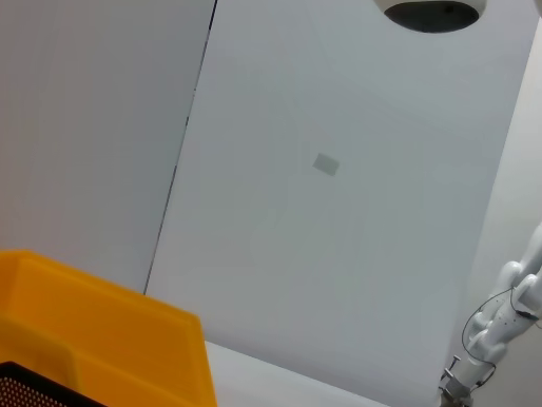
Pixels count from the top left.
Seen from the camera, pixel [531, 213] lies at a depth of 2536mm.
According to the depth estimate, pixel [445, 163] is 788mm from the camera.
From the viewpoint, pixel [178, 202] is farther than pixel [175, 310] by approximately 371mm.
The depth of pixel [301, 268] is 830mm.
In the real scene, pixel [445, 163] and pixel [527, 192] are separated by 1919mm, point to point.
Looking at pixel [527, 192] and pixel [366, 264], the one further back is pixel [527, 192].
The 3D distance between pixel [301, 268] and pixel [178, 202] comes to 187mm.
